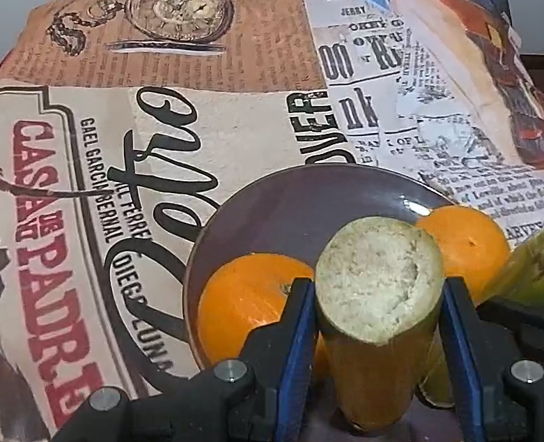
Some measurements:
What's the depth to the spot at [315, 196]?
~10.8in
Depth reading at the spot at [534, 104]?
~15.5in
Let me check the distance from the spot at [534, 104] to the spot at [69, 86].
~19.0in
Ranking the spot at [368, 183] and the spot at [201, 1] by distance from the camera, which comes out farther?
The spot at [201, 1]
which is deeper the spot at [180, 362] or the spot at [69, 86]
The spot at [69, 86]
Is the camera more than 7in away from the spot at [307, 253]?
Yes
